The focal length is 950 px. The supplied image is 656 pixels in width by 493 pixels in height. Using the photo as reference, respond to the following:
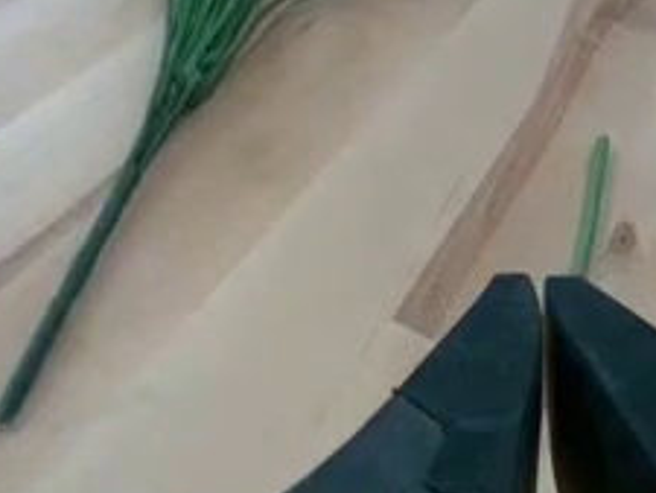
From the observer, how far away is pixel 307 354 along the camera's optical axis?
0.794ft

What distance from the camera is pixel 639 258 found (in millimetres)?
278

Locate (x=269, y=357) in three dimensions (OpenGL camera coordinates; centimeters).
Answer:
(-1.3, -2.7, -24.0)

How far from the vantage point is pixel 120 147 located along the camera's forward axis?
11.47 inches

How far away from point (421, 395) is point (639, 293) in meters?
0.209

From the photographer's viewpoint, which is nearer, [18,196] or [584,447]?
[584,447]

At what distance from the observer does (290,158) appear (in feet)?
0.968

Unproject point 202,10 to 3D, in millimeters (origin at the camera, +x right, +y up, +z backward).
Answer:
(-43, 82, -331)

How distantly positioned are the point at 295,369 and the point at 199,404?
0.024 m

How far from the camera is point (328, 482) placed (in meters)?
0.064

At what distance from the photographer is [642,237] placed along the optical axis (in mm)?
285

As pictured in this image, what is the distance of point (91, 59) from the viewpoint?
322 millimetres

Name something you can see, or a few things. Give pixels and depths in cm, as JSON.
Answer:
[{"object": "loose green stem", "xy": [593, 199], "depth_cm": 29.5}]

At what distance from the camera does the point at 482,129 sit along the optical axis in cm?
31.7

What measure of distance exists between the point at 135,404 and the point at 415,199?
0.104 metres

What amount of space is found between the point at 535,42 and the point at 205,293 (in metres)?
0.182

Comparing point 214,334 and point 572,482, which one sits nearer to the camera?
point 572,482

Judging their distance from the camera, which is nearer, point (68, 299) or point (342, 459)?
point (342, 459)
